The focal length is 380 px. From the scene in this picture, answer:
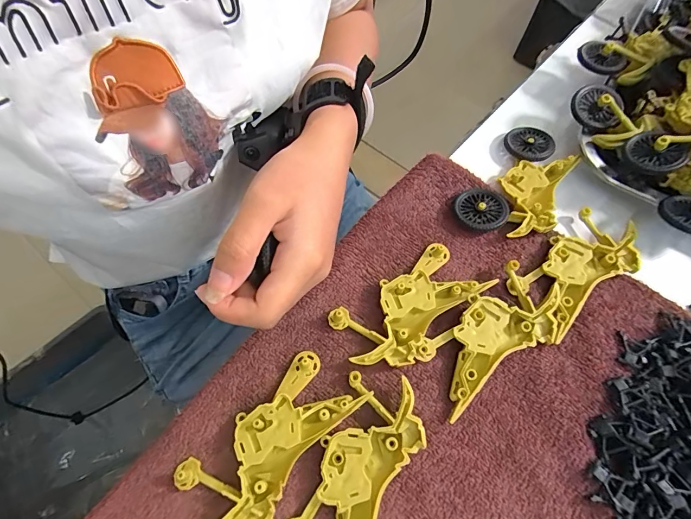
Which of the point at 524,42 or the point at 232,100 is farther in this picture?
the point at 524,42

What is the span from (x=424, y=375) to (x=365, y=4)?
319mm

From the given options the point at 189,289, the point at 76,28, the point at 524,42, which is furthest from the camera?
the point at 524,42

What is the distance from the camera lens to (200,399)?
22.1 centimetres

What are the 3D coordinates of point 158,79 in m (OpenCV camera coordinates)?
(-0.102, -0.098, 0.208)

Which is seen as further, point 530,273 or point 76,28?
point 530,273

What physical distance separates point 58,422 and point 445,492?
0.862 meters

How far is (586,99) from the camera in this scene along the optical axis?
0.300 metres

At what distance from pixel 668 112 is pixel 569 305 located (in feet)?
0.540

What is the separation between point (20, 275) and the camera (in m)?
0.990

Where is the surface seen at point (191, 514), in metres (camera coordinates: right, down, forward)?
(-0.081, 0.134, 0.201)

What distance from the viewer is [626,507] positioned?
0.657ft

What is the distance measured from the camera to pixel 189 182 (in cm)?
25.2

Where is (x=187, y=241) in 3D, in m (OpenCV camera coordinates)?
(-0.129, -0.015, 0.312)

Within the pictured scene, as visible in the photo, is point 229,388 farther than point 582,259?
No

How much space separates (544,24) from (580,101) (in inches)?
49.57

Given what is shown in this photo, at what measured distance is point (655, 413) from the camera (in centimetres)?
21.9

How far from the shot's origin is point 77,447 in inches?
29.38

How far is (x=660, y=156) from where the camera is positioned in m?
0.264

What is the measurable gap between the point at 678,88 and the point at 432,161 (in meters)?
0.186

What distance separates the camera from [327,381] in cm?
23.2

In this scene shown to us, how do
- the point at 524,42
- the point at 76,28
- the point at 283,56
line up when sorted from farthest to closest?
the point at 524,42
the point at 283,56
the point at 76,28

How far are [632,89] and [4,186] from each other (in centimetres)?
42.8
